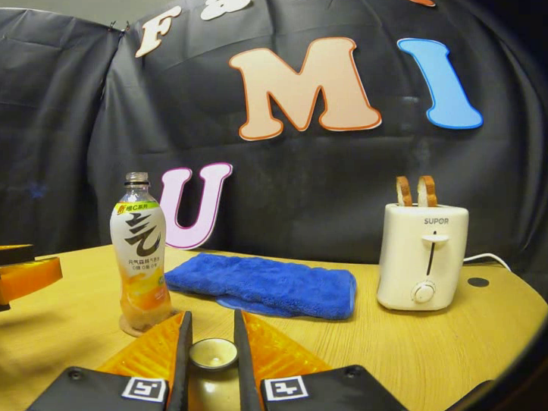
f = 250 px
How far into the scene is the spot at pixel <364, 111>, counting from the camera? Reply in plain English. Approximately 560mm.
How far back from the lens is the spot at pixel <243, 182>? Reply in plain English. Depth: 736mm.
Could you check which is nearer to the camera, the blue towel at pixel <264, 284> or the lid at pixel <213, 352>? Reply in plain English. The closer one is the lid.
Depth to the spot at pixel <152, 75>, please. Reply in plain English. About 844mm.
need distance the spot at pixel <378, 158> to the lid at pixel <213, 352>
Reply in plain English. Looks like 600mm.
